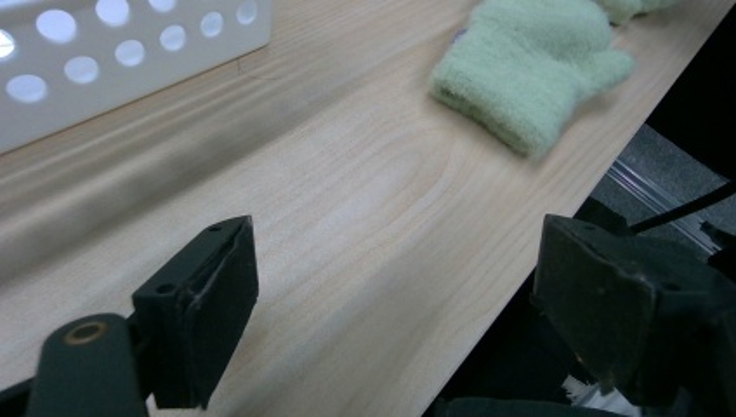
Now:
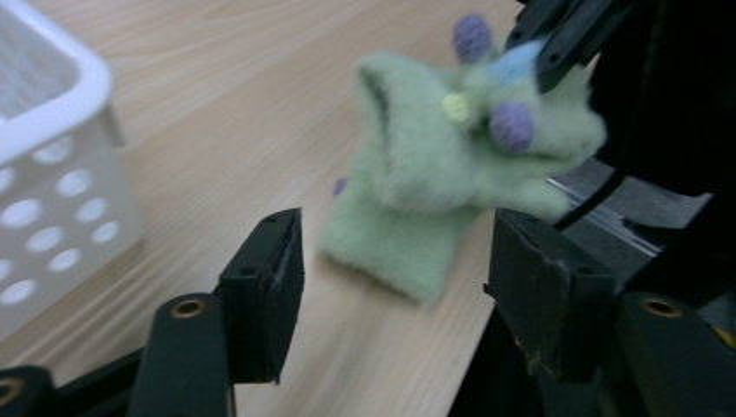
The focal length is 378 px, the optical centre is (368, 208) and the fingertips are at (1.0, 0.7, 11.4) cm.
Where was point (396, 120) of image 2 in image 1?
out of view
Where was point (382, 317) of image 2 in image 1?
[487, 159]
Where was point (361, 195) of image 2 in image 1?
[485, 38]
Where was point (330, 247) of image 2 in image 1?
[449, 78]
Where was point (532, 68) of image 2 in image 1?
out of view
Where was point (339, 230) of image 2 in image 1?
[460, 64]
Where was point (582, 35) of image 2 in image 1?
out of view
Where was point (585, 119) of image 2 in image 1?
out of view
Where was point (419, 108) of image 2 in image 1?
out of view
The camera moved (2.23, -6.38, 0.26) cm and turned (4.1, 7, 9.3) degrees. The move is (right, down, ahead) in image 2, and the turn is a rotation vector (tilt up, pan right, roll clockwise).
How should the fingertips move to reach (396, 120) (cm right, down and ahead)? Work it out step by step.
Match in image 1: out of view, so can't triangulate
Estimated depth ≈ 12.5 cm
Right of the camera = (x - centre x) × depth / focal length = (396 - 368) × 12.5 / 378 = 0.9 cm
Down from the camera = (y - centre y) × depth / focal length = (120 - 208) × 12.5 / 378 = -2.9 cm
Offset = (right, down, depth) - fingertips = (0.9, -2.9, 12.5) - (1.0, 0.7, 11.4) = (-0.1, -3.6, 1.1) cm
Is that point where the fingertips would close? no
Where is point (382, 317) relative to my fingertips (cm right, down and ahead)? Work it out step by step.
Match in image 1: (487, 159)
Lens distortion: small
With the camera's turn undone = (487, 159) rotated by (-4.1, -7, -9.3) degrees = (430, 173)
Shift in y = 173 - 317 = -144 px
Pixels from centre = 173 - 208 = -35 px
Depth = (focal length × move down - pixels from centre × move ahead) / shift = (378 × (-6.38) - (-35) × 0.26) / (-144) = (-2411.64 - (-9.1)) / (-144) = -2402.54 / (-144) = 16.7 cm
Right of the camera = (x - centre x) × depth / focal length = (382 - 368) × 16.7 / 378 = 0.6 cm
Down from the camera = (y - centre y) × depth / focal length = (317 - 208) × 16.7 / 378 = 4.8 cm
Offset = (right, down, depth) - fingertips = (0.6, 4.8, 16.7) - (1.0, 0.7, 11.4) = (-0.4, 4.1, 5.3) cm
Is that point where the fingertips would close? no
